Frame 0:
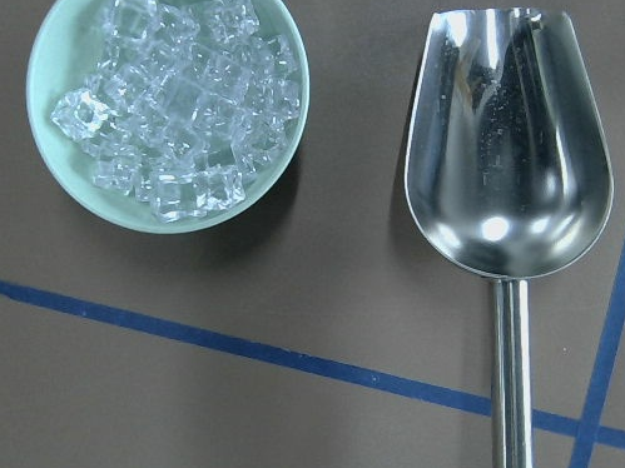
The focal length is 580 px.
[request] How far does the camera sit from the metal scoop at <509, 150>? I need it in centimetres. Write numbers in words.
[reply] twenty-nine centimetres
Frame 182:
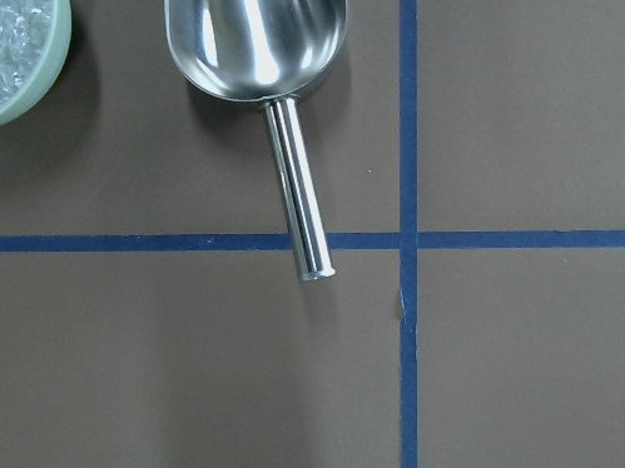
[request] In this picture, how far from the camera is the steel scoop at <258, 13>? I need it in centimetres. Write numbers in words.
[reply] thirty-one centimetres
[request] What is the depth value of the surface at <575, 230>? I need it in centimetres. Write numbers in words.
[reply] thirty-three centimetres
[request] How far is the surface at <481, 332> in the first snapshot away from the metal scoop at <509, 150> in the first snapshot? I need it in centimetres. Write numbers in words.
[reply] ten centimetres
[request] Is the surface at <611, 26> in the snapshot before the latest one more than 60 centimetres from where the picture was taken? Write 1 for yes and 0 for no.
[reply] 0
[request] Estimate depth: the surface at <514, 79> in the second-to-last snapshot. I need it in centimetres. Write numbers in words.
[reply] twenty-nine centimetres
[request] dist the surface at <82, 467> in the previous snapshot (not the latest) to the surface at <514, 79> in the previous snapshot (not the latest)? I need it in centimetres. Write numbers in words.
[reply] thirty-two centimetres
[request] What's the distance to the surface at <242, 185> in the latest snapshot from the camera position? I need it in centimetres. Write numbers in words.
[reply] thirty-four centimetres
